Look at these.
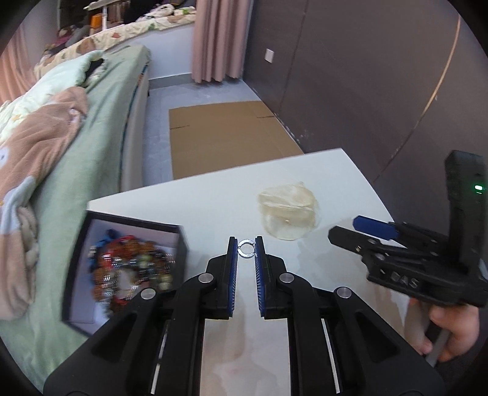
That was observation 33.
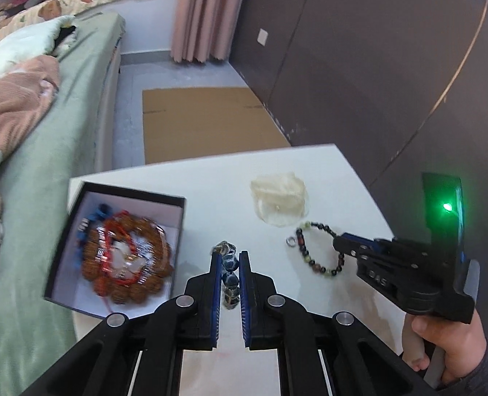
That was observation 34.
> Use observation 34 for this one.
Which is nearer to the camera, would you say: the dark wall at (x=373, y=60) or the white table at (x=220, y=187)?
The white table is closer to the camera.
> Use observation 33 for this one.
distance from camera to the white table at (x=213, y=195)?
About 237 mm from the camera.
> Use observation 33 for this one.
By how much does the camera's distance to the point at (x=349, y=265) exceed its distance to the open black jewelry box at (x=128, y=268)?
The point at (x=349, y=265) is farther by 57 mm.
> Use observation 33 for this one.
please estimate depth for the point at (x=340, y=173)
Close to 287 mm.
